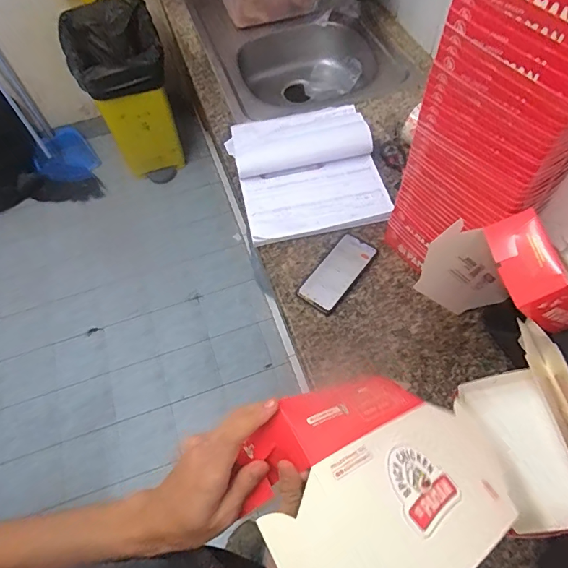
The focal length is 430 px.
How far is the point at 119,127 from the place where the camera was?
1.839 meters

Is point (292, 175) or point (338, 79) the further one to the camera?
point (338, 79)

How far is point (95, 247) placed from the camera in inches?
77.79

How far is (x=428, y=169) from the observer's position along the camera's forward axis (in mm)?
639

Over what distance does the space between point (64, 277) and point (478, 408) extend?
1807 millimetres

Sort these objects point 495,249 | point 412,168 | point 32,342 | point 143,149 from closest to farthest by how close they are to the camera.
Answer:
point 495,249, point 412,168, point 32,342, point 143,149

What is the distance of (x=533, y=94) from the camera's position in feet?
1.468

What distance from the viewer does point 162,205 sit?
6.865 ft

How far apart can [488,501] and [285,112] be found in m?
0.978

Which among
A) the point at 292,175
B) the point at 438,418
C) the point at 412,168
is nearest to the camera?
the point at 438,418

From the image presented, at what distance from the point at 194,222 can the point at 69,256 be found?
584mm

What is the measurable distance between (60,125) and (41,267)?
2.579ft

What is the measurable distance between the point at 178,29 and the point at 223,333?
3.460ft

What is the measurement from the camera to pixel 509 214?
0.556 meters

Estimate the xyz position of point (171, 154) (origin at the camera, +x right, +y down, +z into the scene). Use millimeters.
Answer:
(-556, -642, 2105)

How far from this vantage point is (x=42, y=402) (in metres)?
1.607

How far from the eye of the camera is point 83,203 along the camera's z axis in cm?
217.8

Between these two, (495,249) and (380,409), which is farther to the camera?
(495,249)

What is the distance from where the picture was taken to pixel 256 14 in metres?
1.248

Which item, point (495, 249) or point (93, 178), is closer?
point (495, 249)

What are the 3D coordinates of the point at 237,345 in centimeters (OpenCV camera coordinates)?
(-18.5, 24.2, 168.3)

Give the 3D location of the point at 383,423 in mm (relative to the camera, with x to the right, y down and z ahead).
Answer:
(92, 130, 395)

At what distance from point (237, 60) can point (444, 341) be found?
3.213 feet
